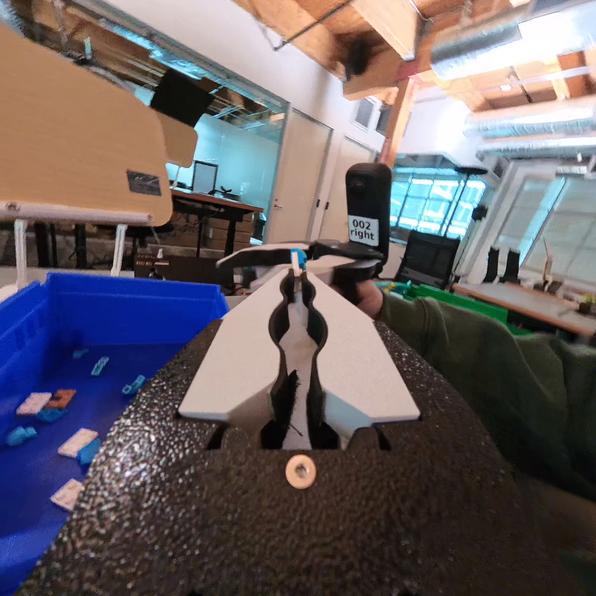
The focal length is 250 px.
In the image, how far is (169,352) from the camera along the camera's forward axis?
38.0 cm

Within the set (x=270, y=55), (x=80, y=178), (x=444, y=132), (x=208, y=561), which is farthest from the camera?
(x=444, y=132)

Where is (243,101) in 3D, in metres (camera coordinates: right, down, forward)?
(-0.820, -2.949, 3.744)

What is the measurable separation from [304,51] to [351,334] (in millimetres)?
4992

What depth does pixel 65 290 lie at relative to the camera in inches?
12.77

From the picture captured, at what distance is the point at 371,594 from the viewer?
0.120 ft

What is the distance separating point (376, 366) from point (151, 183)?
598 millimetres

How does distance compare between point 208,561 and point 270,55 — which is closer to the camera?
point 208,561

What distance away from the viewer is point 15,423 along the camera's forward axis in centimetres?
23.5

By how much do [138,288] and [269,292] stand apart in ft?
1.09

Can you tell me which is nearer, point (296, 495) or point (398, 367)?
point (296, 495)

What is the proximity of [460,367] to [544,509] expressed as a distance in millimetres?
243

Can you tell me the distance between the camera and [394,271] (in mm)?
4947

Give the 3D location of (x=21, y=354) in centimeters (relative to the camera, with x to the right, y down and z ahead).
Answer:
(-27.8, 5.7, 25.1)

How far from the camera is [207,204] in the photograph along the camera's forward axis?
6.406 ft

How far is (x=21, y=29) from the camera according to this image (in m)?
3.40

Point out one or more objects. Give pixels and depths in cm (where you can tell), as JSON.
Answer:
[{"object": "tilted wooden board", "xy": [64, 145], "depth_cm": 38.0}, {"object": "green bin", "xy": [451, 300]}, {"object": "blue bin", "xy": [129, 290], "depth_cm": 35.7}]

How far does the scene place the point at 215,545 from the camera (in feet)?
0.13
